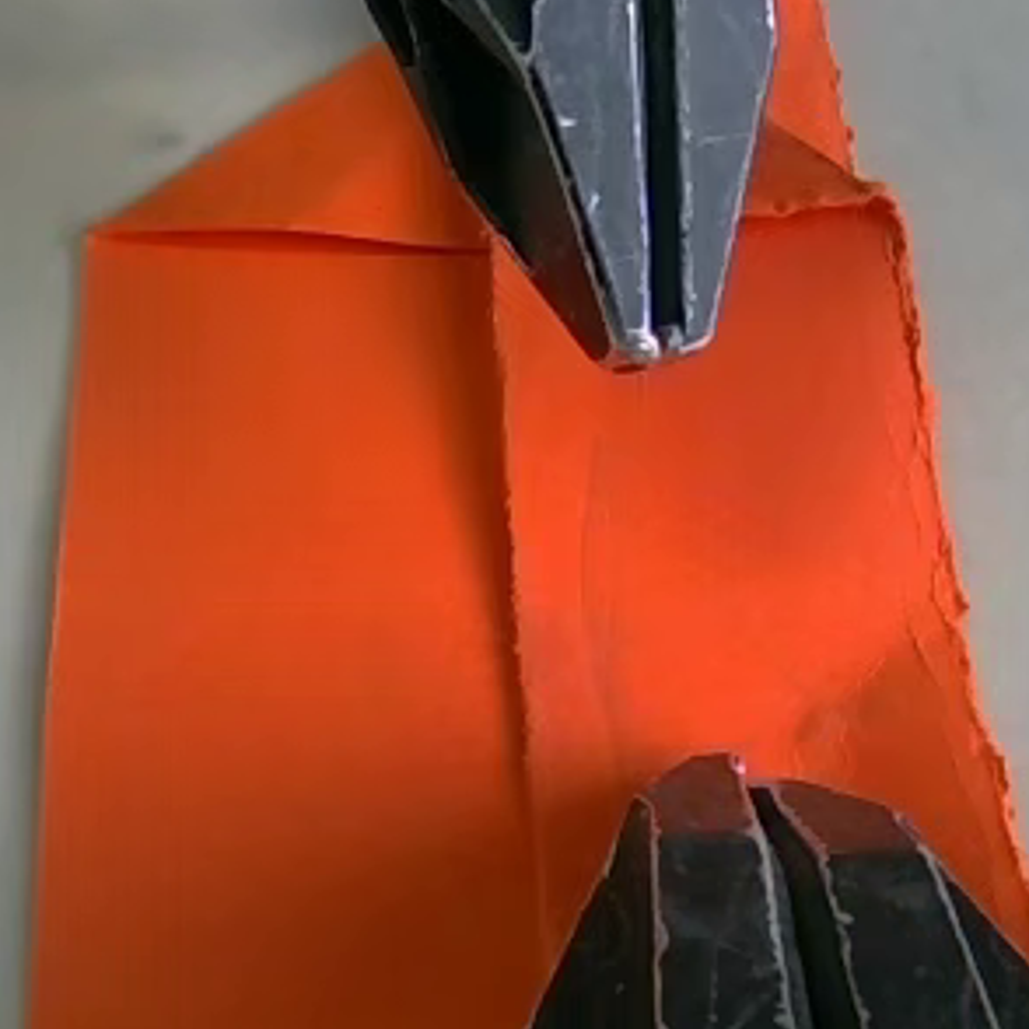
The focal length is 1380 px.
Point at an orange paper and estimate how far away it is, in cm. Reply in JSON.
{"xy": [418, 579], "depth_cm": 11.2}
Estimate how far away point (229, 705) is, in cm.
10.6
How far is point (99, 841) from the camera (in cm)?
10.1
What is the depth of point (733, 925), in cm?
7.2
